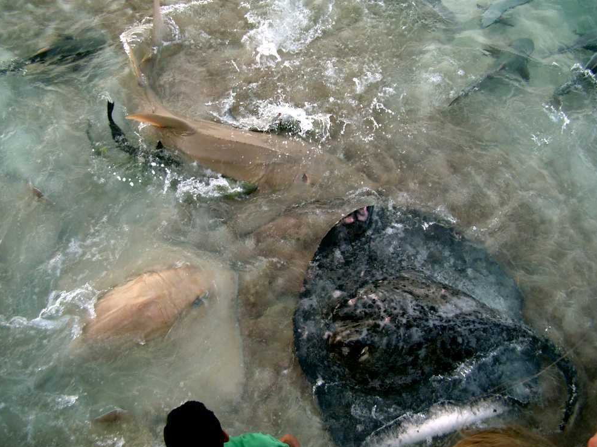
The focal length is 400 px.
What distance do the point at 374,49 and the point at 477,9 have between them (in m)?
2.74

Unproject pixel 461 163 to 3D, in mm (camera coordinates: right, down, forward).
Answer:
(2057, -762, 5036)

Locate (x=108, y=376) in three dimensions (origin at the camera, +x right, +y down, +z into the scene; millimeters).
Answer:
(-1684, 1356, 3540)

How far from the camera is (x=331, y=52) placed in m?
6.06

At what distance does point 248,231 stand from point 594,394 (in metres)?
3.61

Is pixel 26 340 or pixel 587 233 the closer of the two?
pixel 26 340

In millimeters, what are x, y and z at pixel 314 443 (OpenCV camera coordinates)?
(135, 1827, 3314)

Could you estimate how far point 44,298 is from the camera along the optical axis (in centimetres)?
387

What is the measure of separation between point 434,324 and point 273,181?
8.04ft

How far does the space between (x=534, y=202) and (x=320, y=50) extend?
145 inches

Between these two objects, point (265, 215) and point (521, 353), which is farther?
point (265, 215)

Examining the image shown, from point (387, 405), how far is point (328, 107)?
12.3 feet

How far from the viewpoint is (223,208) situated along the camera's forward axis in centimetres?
468

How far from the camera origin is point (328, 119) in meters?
5.31

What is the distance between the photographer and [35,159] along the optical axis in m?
4.80

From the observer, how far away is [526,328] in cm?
362

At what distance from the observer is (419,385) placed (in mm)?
3365

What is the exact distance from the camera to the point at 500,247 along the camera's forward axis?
14.4 ft

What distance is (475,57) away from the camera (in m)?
6.27

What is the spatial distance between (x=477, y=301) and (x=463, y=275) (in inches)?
19.2

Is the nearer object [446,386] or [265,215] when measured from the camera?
[446,386]
